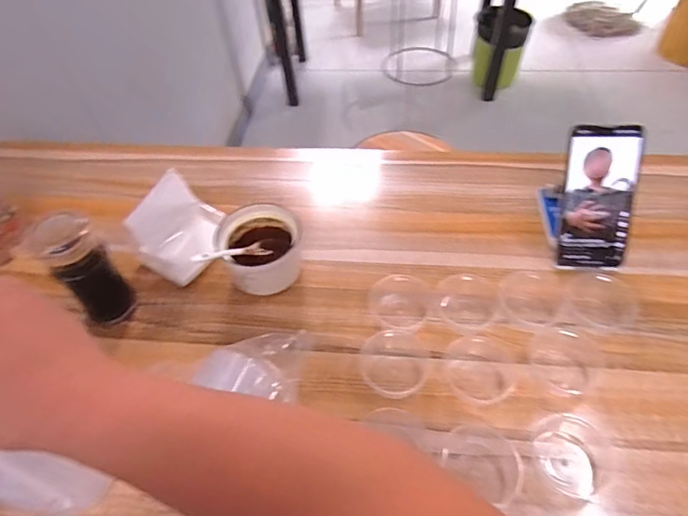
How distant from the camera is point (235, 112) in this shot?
1.81 metres

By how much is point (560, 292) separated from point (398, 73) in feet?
5.93

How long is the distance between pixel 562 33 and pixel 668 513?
8.345 ft

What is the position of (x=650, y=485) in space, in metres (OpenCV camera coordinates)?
(0.269, 0.199, 0.409)

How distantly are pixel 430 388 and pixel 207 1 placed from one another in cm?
157.9

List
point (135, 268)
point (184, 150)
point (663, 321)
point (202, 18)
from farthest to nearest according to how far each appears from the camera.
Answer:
point (202, 18)
point (184, 150)
point (135, 268)
point (663, 321)

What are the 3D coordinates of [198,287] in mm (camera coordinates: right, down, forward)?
(-178, 36, 576)

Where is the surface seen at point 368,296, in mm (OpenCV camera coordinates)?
(28, 44, 532)

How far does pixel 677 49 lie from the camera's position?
2.17 meters

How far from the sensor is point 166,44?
1.46m

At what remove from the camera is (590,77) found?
2067mm

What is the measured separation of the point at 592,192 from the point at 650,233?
0.441 ft

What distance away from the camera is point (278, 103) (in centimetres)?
207.7

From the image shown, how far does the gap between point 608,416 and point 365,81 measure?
194.3 centimetres

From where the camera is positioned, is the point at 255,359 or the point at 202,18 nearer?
the point at 255,359

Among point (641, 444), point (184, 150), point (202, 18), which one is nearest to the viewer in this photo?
point (641, 444)

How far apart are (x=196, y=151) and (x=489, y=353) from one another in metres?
0.58

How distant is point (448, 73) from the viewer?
6.882 feet

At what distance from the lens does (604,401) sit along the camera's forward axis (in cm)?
45.7

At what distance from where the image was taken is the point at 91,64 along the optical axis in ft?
3.92

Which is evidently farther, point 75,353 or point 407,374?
point 407,374

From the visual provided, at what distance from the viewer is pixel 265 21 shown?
212.1 cm

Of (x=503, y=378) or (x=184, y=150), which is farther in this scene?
(x=184, y=150)
